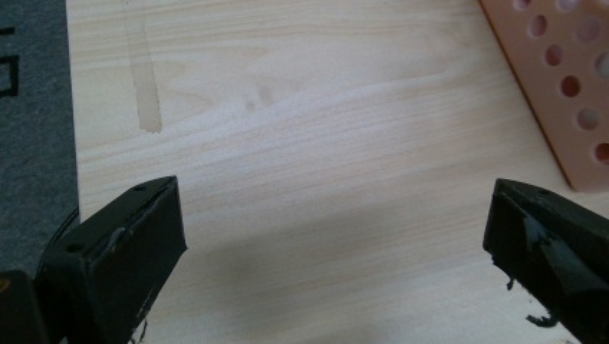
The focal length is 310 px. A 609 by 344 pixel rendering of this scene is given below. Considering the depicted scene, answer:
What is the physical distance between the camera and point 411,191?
138 mm

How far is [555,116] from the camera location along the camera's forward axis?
0.137 m

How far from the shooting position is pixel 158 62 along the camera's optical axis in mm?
146

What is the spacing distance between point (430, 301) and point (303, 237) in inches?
2.28

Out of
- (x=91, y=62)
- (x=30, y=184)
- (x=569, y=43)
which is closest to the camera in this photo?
(x=569, y=43)

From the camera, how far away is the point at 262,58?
15.0 centimetres

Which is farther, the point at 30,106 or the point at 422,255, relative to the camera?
the point at 30,106

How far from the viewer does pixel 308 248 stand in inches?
5.09

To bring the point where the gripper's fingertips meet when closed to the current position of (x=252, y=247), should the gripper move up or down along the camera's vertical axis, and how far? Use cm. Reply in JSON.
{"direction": "down", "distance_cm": 2.3}

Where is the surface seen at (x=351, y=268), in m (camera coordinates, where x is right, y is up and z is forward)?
(0.019, -0.040, 0.128)

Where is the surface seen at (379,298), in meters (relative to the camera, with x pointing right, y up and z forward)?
(0.031, -0.051, 0.126)

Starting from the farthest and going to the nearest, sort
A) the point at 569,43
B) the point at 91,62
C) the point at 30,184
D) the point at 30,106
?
the point at 30,106
the point at 30,184
the point at 91,62
the point at 569,43

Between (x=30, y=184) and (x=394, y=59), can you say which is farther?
(x=30, y=184)

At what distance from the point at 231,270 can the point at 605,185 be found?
155 millimetres

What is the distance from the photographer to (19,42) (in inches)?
33.82

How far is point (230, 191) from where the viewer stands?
13.3cm

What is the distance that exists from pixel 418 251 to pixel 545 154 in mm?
78

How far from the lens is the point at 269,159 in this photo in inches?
5.42

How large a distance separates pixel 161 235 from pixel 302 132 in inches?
3.13

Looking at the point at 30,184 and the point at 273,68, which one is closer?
the point at 273,68

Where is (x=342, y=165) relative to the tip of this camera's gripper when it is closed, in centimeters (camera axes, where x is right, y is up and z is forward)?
(0.7, 1.0, 2.5)

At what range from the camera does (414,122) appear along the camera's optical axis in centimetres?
14.6

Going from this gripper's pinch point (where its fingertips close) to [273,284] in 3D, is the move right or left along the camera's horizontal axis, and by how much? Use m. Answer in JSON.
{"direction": "left", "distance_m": 0.022}

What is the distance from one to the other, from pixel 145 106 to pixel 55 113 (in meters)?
0.896

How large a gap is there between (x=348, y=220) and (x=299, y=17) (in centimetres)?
10.3

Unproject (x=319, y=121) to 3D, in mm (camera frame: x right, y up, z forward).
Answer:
(7, 24, 143)

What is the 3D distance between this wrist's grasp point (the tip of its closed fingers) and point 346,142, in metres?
0.036
